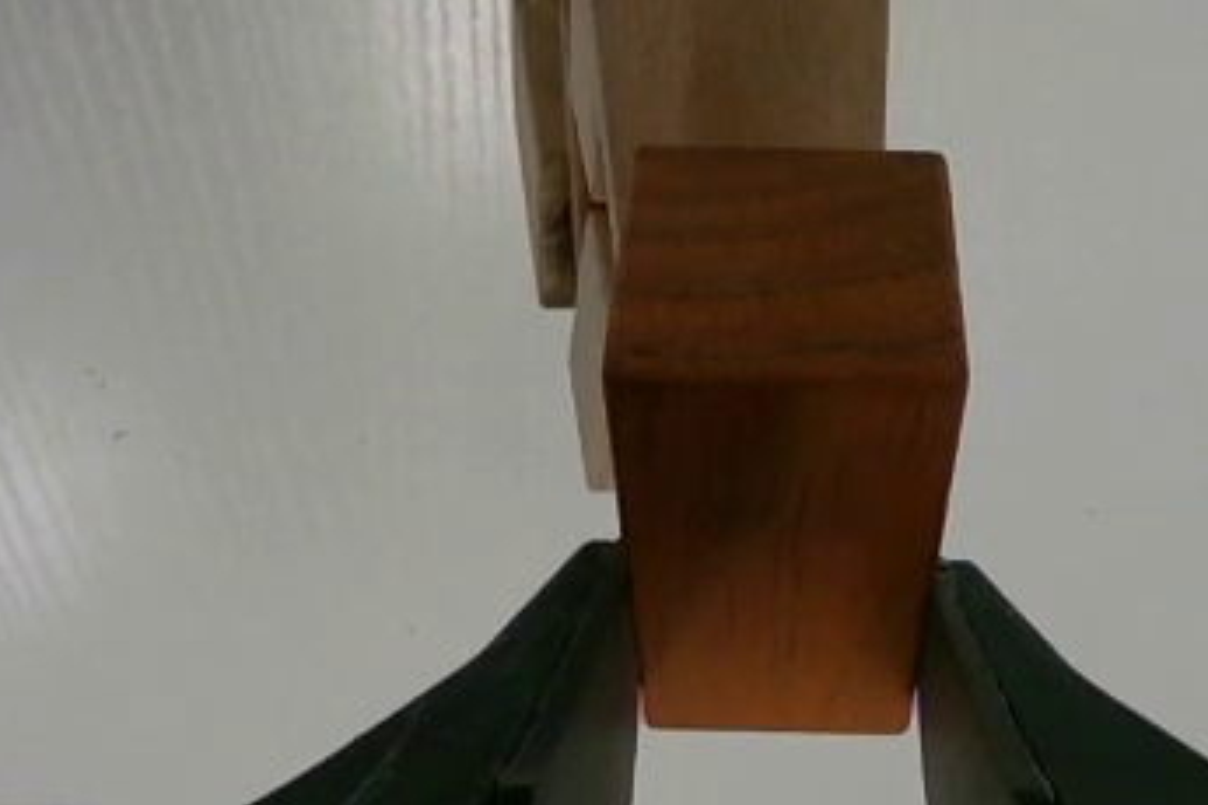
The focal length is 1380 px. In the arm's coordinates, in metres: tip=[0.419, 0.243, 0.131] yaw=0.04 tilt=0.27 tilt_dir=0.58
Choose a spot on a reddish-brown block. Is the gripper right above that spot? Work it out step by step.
Reddish-brown block: at (782, 414)
Spot straight below the gripper: (773, 577)
Gap right in the picture ≈ -0.003 m
Gap up in the picture ≈ 0.037 m
Picture right, in the arm's axes = (cos(yaw), sin(yaw)) = (cos(0.04), sin(0.04)) = (0.999, 0.040)
Picture up, in the arm's axes = (-sin(yaw), cos(yaw)) = (-0.040, 0.999)
Move = gap right × picture right + gap up × picture up = -0.003 × (0.999, 0.040) + 0.037 × (-0.040, 0.999) = (-0.004, 0.037) m
Goal = tip + move = (0.419, 0.243) + (-0.004, 0.037) = (0.415, 0.280) m
Distance to move = √((-0.004)² + 0.037²) = 0.037 m
Lined up (within 0.02 m)? 0.037 ≥ 0.02, so no
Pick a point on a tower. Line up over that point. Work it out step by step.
Tower: at (709, 12)
Spot straight below the gripper: (773, 577)
Gap right in the picture ≈ 0.000 m
Gap up in the picture ≈ 0.053 m
Picture right, in the arm's axes = (cos(yaw), sin(yaw)) = (cos(0.04), sin(0.04)) = (0.999, 0.040)
Picture up, in the arm's axes = (-sin(yaw), cos(yaw)) = (-0.040, 0.999)
Move = gap right × picture right + gap up × picture up = 0.000 × (0.999, 0.040) + 0.053 × (-0.040, 0.999) = (-0.002, 0.053) m
Goal = tip + move = (0.419, 0.243) + (-0.002, 0.053) = (0.417, 0.296) m
Distance to move = √((-0.002)² + 0.053²) = 0.053 m
Lined up to begin with (within 0.02 m)? 0.053 ≥ 0.02, so no
